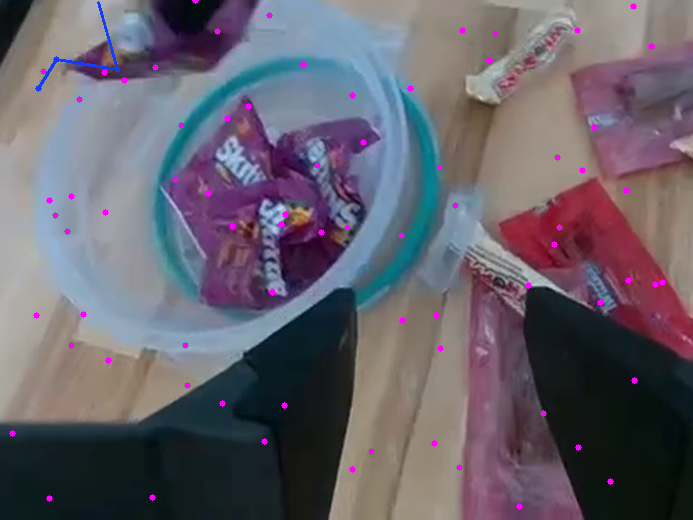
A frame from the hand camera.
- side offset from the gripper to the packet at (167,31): 8.9 cm to the left
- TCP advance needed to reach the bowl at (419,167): 18.9 cm
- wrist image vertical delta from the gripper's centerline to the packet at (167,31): 5.3 cm up
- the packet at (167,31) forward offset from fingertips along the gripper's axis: 9.8 cm
